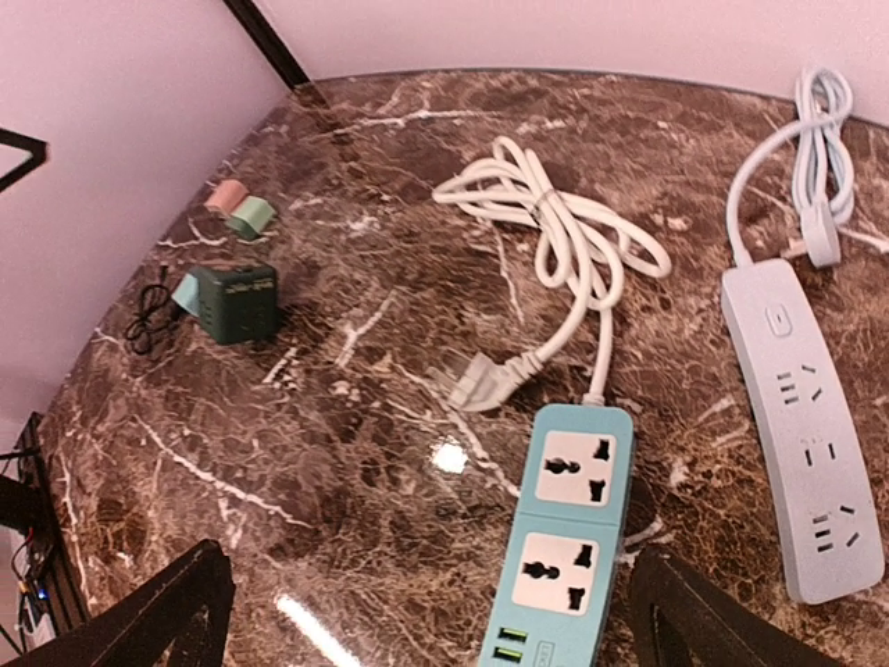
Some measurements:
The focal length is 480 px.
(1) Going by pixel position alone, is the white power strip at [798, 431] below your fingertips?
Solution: no
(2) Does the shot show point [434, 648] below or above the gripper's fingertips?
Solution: below
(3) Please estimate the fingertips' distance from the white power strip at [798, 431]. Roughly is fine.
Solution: 18 cm
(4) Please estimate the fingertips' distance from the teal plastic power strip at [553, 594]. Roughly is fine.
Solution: 12 cm
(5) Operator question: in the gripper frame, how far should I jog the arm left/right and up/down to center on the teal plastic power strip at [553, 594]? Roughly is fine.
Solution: 5 cm right and 9 cm down
